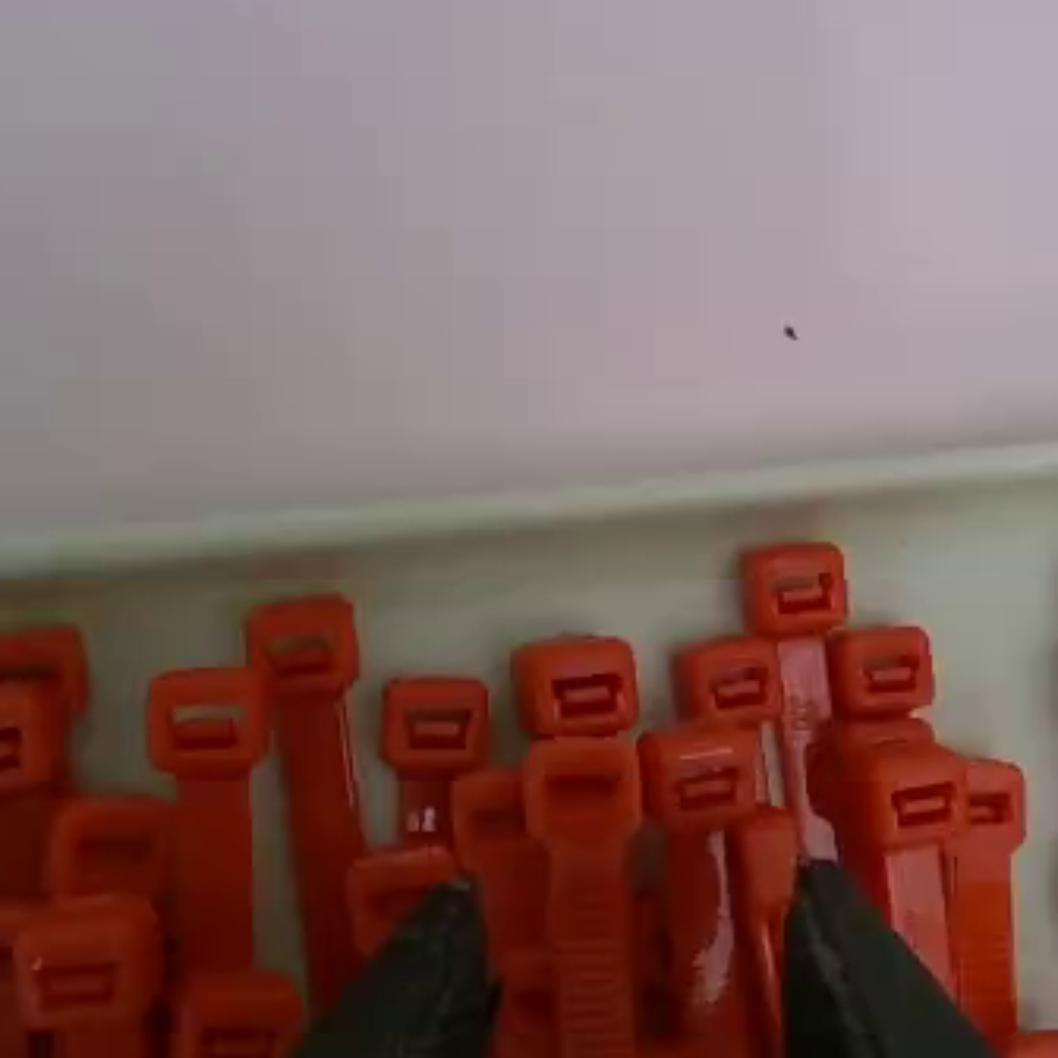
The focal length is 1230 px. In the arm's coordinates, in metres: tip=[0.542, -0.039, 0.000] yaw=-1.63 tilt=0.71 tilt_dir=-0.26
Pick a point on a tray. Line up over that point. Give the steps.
Tray: pixel (965, 543)
Where the gripper would land: (620, 924)
Gap right in the image ≈ 0.036 m
Gap up in the image ≈ 0.035 m
Image right, in the arm's axes = (cos(yaw), sin(yaw)) = (cos(-1.63), sin(-1.63)) = (-0.059, -0.998)
Image up, in the arm's axes = (-sin(yaw), cos(yaw)) = (0.998, -0.059)
Move = gap right · image right + gap up · image up = 0.036 · (-0.059, -0.998) + 0.035 · (0.998, -0.059) = (0.033, -0.038) m
New position = tip + move = (0.542, -0.039) + (0.033, -0.038) = (0.575, -0.077) m
Distance to move = √(0.033² + (-0.038)²) = 0.050 m
Lined up before moving (within 0.02 m)? 0.050 ≥ 0.02, so no
